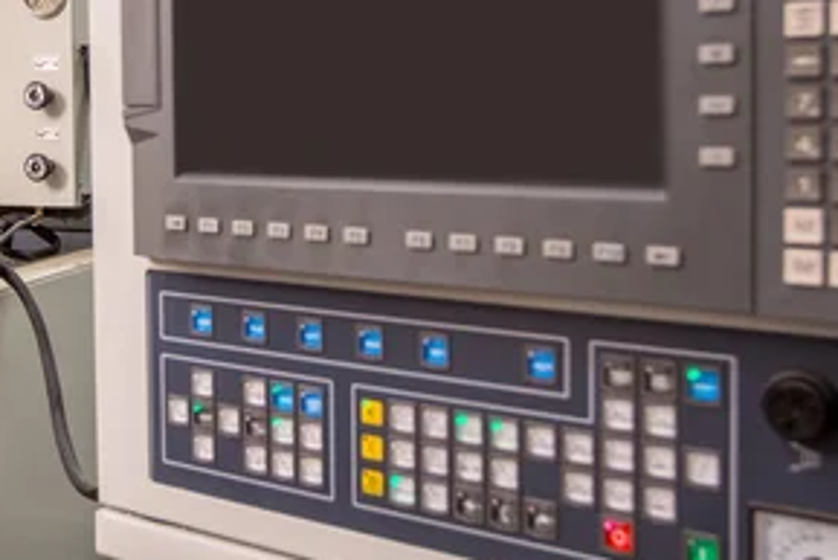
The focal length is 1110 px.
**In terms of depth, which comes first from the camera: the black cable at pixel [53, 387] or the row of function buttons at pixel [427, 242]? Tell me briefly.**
The row of function buttons is closest.

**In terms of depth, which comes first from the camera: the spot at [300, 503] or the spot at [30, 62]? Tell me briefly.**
The spot at [300, 503] is closest.

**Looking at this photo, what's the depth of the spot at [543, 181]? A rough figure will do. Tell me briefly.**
About 58 cm from the camera.

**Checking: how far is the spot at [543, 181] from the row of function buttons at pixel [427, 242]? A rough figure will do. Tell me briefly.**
About 7 cm, straight-line.

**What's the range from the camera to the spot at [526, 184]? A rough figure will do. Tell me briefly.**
Approximately 58 cm.

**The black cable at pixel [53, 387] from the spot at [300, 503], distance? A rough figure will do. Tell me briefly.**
Straight line: 42 cm.

